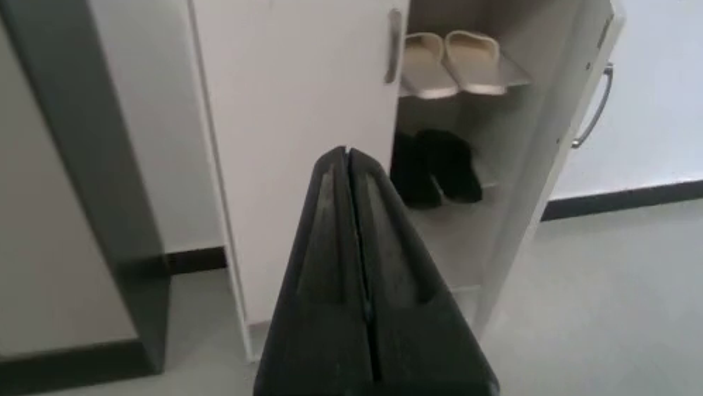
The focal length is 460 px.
**Question:** Need to know if the spot at pixel [107, 31] is further from the camera than the spot at pixel [648, 265]. Reply YES or NO.
**Answer:** NO.

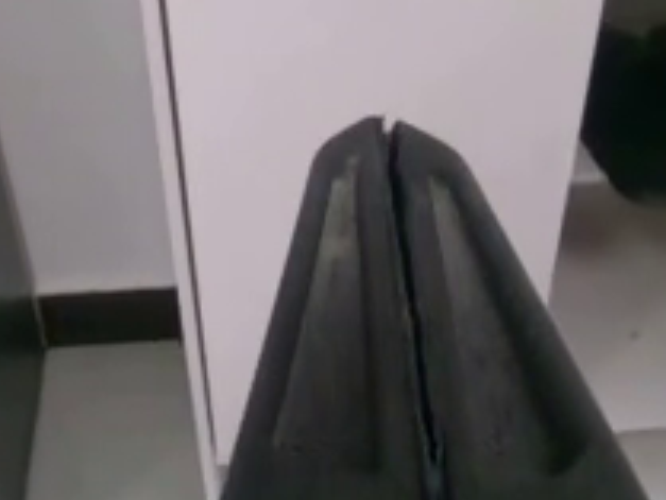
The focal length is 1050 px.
**Question:** Need to know if the spot at pixel [619, 393] is further from the camera than the spot at pixel [160, 7]. Reply YES or NO.
**Answer:** YES.

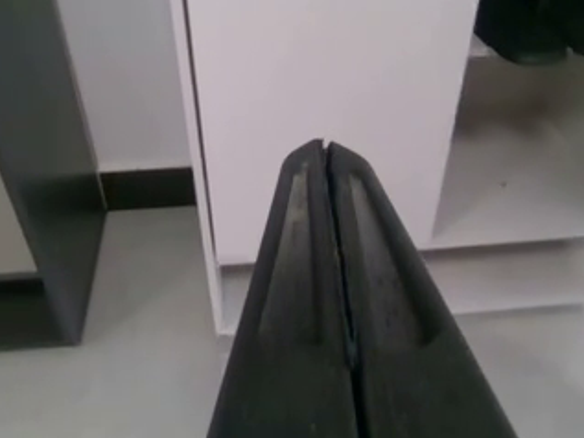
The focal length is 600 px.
**Question:** Need to know if the spot at pixel [341, 21] is further from the camera than the spot at pixel [548, 197]. Reply YES or NO.
**Answer:** NO.

